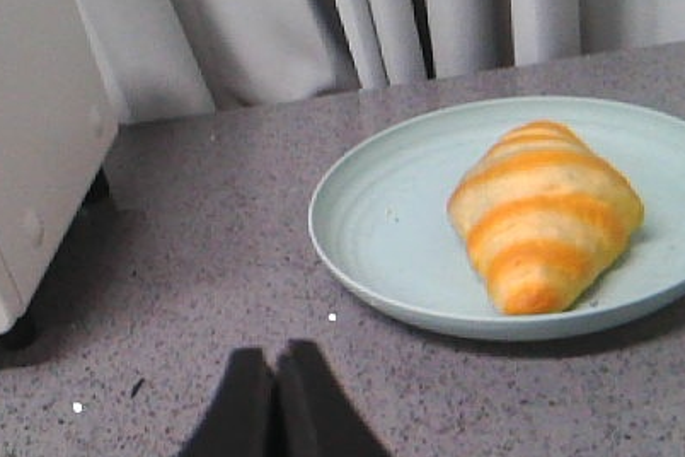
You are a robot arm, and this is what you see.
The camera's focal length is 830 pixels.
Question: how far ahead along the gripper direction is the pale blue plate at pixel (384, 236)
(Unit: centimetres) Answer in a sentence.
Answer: The approach depth from the fingertips to the pale blue plate at pixel (384, 236) is about 30.2 centimeters.

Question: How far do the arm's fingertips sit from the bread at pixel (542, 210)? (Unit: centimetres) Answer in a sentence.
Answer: The straight-line distance between the gripper tips and the bread at pixel (542, 210) is 26.6 centimeters.

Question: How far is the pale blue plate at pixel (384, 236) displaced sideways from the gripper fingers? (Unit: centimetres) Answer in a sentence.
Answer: The lateral offset of the pale blue plate at pixel (384, 236) from the gripper fingertips is 5.7 centimeters right.

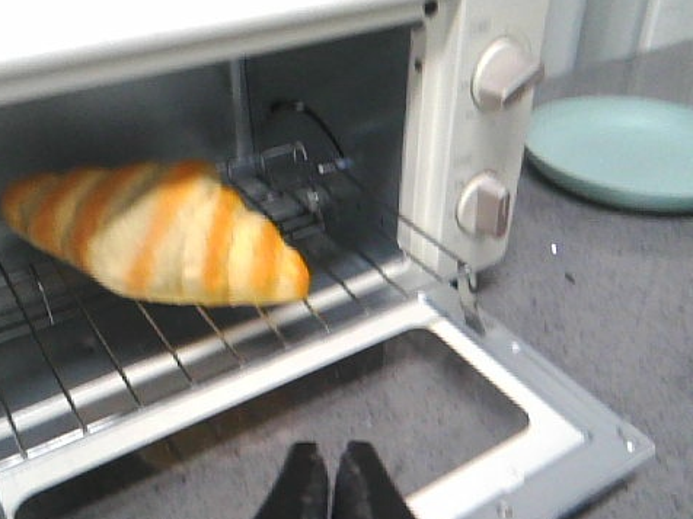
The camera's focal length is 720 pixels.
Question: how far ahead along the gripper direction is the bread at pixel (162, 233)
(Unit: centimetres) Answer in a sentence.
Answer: The approach depth from the fingertips to the bread at pixel (162, 233) is about 21.8 centimeters.

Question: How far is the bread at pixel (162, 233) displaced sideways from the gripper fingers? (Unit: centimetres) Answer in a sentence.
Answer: The lateral offset of the bread at pixel (162, 233) from the gripper fingertips is 7.4 centimeters left.

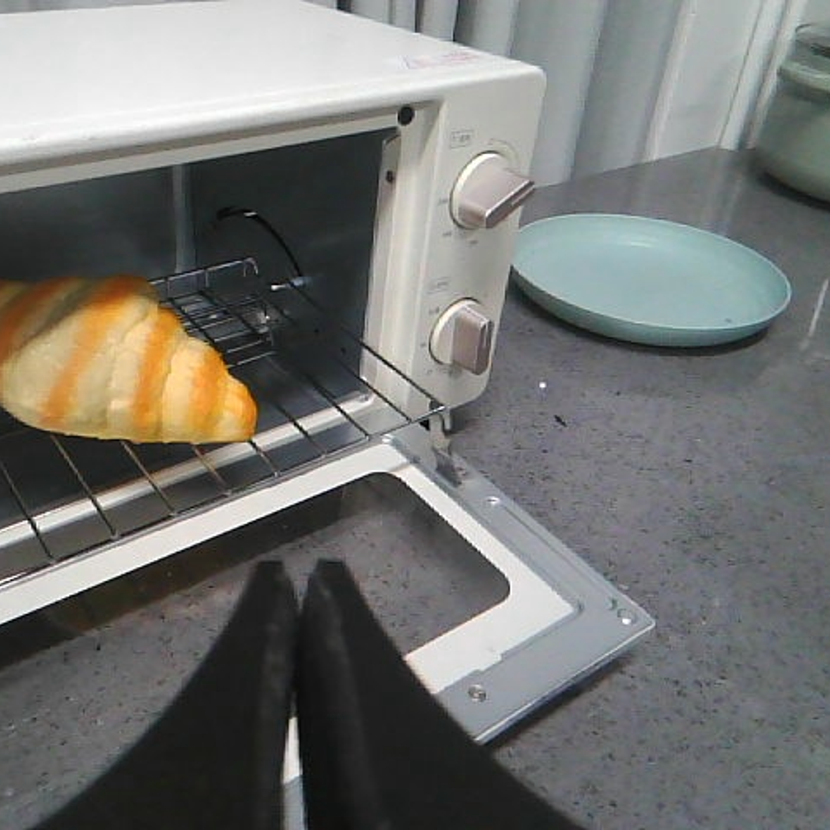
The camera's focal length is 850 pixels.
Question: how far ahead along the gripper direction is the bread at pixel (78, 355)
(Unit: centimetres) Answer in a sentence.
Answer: The approach depth from the fingertips to the bread at pixel (78, 355) is about 21.7 centimeters.

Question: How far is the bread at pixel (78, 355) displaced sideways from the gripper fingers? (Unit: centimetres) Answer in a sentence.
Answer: The lateral offset of the bread at pixel (78, 355) from the gripper fingertips is 8.2 centimeters left.

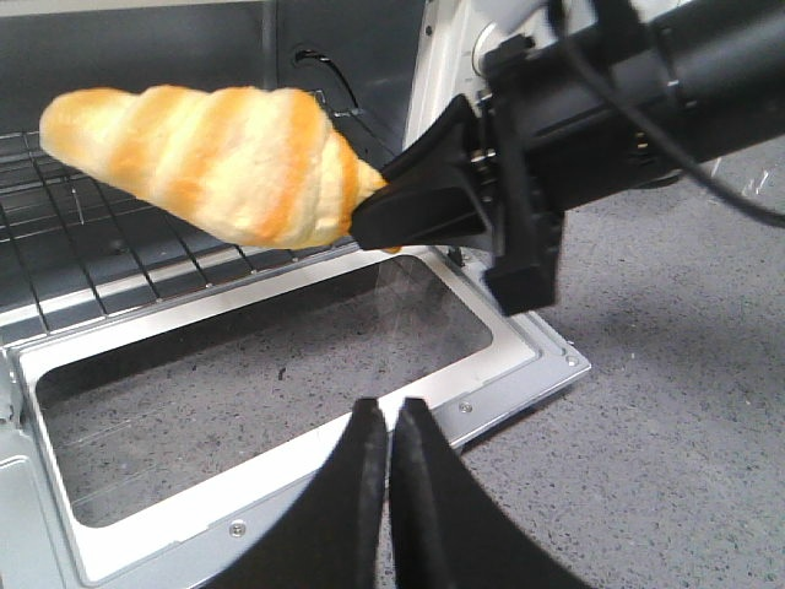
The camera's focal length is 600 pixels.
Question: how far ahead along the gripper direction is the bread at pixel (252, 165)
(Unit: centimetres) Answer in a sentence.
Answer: The approach depth from the fingertips to the bread at pixel (252, 165) is about 12.5 centimeters.

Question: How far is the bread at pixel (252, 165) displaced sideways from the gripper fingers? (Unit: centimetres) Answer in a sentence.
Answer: The lateral offset of the bread at pixel (252, 165) from the gripper fingertips is 5.0 centimeters left.

